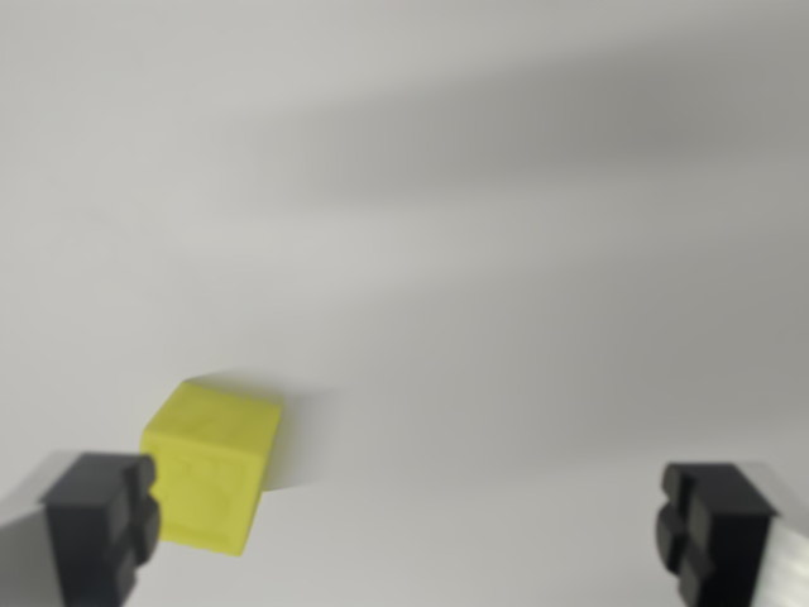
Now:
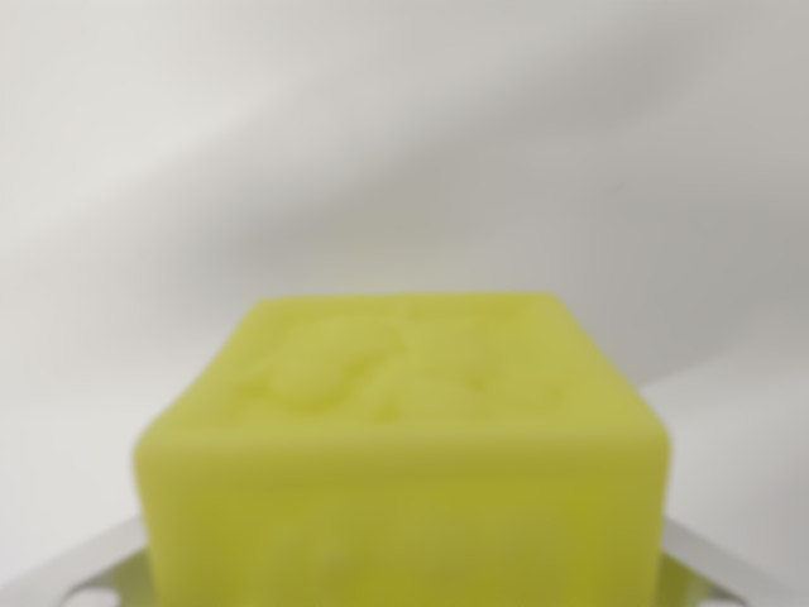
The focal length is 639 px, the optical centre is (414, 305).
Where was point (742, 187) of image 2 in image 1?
[382, 406]
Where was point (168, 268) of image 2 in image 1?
[123, 376]
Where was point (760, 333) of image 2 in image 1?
[381, 467]
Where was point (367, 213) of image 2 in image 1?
[220, 375]
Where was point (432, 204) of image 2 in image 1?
[250, 379]
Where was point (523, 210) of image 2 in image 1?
[289, 391]
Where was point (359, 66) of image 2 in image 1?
[230, 318]
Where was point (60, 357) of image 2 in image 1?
[59, 401]
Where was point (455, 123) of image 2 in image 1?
[267, 350]
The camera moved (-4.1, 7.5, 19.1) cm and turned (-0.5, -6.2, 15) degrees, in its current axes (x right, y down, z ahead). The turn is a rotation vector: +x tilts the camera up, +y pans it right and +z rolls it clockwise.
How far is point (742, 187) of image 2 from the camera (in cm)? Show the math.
Same point in image 1: (382, 406)
Lens distortion: small
With the camera's turn undone = (382, 406) rotated by (0.5, 6.2, -15) degrees = (477, 396)
Disparity in x = 477 - 742 = -265 px
Pixels from centre = 477 - 414 = 63 px
Depth = (focal length * move right - pixels from centre * move ahead) / disparity = (639 * (-4.1) - 63 * 19.1) / (-265) = (-2619.9 - 1203.3) / (-265) = -3823.2 / (-265) = 14.4 cm
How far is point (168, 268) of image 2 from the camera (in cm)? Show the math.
Same point in image 1: (123, 376)
Lens distortion: small
With the camera's turn undone = (123, 376) rotated by (0.5, 6.2, -15) degrees = (228, 429)
Disparity in y = 429 - 268 = 161 px
Pixels from centre = 429 - 305 = 124 px
Depth = (focal length * move down - pixels from centre * move ahead) / disparity = (639 * 7.5 - 124 * 19.1) / 161 = (4792.5 - 2368.4) / 161 = 2424.1 / 161 = 15.1 cm
